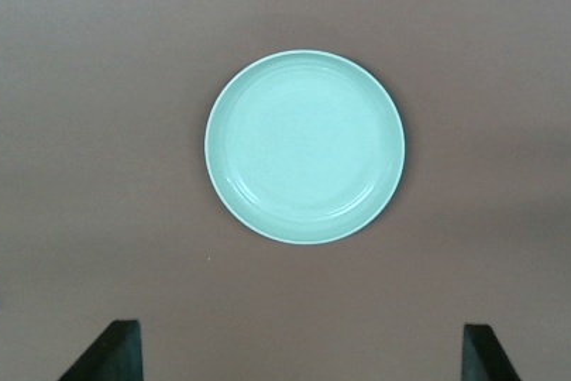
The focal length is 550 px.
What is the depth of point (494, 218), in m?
0.582
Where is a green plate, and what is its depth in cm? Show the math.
Location: (303, 134)
Opposite edges: (205, 146), (403, 146)
Span in the image = 403 - 205 = 198 px
Actual span ~ 19.9 cm
Distance from the camera = focal length * actual span / span in the image = 550 * 19.9 / 198 = 55.3 cm
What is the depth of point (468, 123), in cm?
56.2
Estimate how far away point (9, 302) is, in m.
0.611
